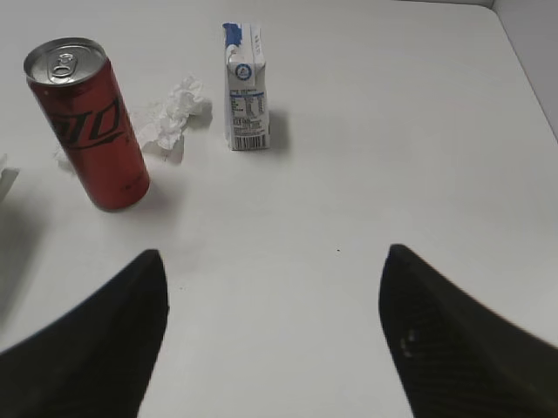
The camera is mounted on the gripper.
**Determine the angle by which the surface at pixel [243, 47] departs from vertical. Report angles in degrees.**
About 80 degrees

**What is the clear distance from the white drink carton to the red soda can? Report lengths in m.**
About 0.082 m

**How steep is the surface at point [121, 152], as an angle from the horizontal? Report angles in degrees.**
About 88 degrees

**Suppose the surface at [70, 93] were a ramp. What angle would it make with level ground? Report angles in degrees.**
About 87 degrees

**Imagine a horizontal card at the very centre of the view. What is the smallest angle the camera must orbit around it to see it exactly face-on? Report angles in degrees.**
About 36 degrees

